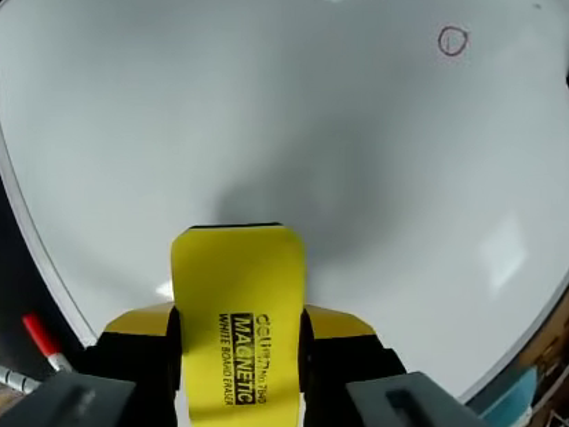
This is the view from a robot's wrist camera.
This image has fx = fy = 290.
(1) What's the 3D distance the surface at (280, 372) to the eraser at (236, 274) in centimetres?
Solution: 4.1 centimeters
(2) Is the surface at (280, 372) at less than 20 centimeters from the camera? (yes/no)
Solution: yes
(3) Tell me the distance between the camera and the surface at (258, 87). (in centimetres)
Solution: 15.9 centimeters
(4) Give me the depth of the eraser at (236, 274). (in centimetres)
Solution: 9.5 centimeters
(5) how far apart the surface at (266, 252) and the surface at (258, 87)
(in centimetres)
Solution: 10.7 centimeters
(6) Tell me how far into the scene the surface at (104, 259) sits, measured from the camera. (in centimetres)
Solution: 15.7 centimeters
(7) Say the depth of the surface at (266, 252). (in centimetres)
Solution: 9.8 centimeters
